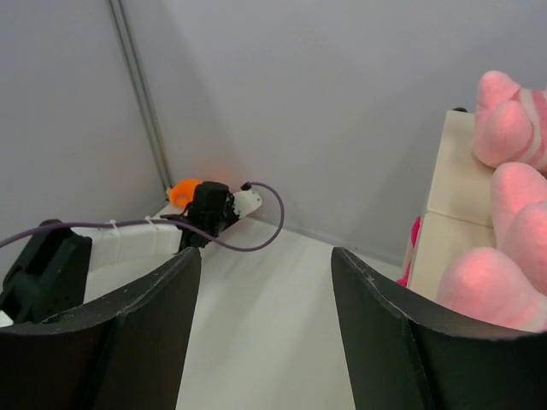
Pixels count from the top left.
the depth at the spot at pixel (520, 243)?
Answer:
From where the picture was taken, the spot at pixel (520, 243) is about 7.0 inches away.
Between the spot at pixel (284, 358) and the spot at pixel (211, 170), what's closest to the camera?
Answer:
Comparing how far the spot at pixel (284, 358) and the spot at pixel (211, 170) are from the camera, the nearer is the spot at pixel (284, 358).
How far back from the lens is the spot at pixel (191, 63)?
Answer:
The estimated depth of the spot at pixel (191, 63) from the camera is 30.6 inches.
